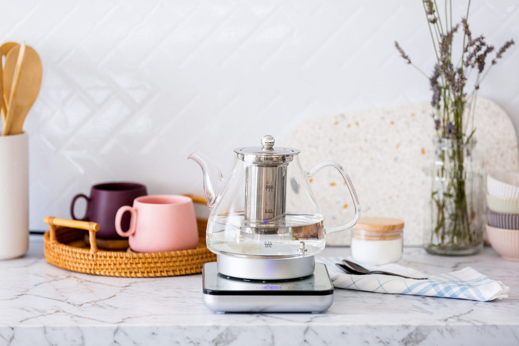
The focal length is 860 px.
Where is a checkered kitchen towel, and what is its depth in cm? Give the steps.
Pixel: (415, 287)
Edge pixels: (316, 260), (507, 290)
Apparent size = sqrt((507 - 316)**2 + (290 - 260)**2) = 193 px
True size ~ 28.7 cm
Depth = focal length * true size / apparent size = 860 * 28.7 / 193 = 127.9 cm
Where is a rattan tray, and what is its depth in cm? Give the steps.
Pixel: (117, 261)
Edge pixels: (44, 244), (214, 260)
Apparent size = sqrt((214 - 44)**2 + (260 - 244)**2) = 171 px
True size ~ 27.0 cm
Depth = focal length * true size / apparent size = 860 * 27.0 / 171 = 135.8 cm
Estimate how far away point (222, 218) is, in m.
1.22
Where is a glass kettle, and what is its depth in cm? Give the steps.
Pixel: (265, 203)
Edge pixels: (205, 191), (356, 222)
Apparent size = sqrt((356 - 205)**2 + (222 - 191)**2) = 154 px
True size ~ 21.7 cm
Depth = focal length * true size / apparent size = 860 * 21.7 / 154 = 121.2 cm
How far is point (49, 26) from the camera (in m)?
1.52
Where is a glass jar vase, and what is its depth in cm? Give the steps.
Pixel: (455, 200)
Edge pixels: (453, 255), (457, 139)
Apparent size = sqrt((457 - 453)**2 + (255 - 139)**2) = 116 px
True size ~ 20.2 cm
Depth = focal length * true size / apparent size = 860 * 20.2 / 116 = 149.8 cm
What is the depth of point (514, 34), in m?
1.53
